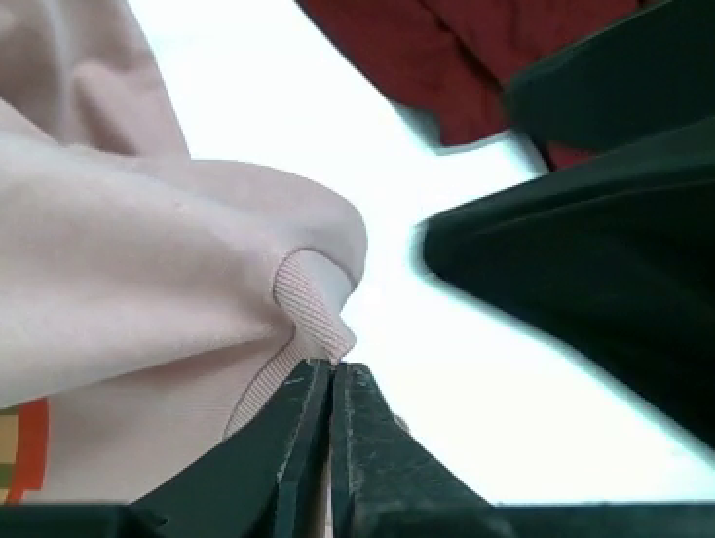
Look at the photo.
| depth of the spot at pixel (203, 537) | 2.6 inches |
| the spot at pixel (439, 437) camera range | 13.9 inches |
| the spot at pixel (460, 119) depth from viewpoint | 15.6 inches |
| foreground pick, the spot at pixel (384, 240) vs the spot at pixel (141, 338) | The spot at pixel (141, 338) |
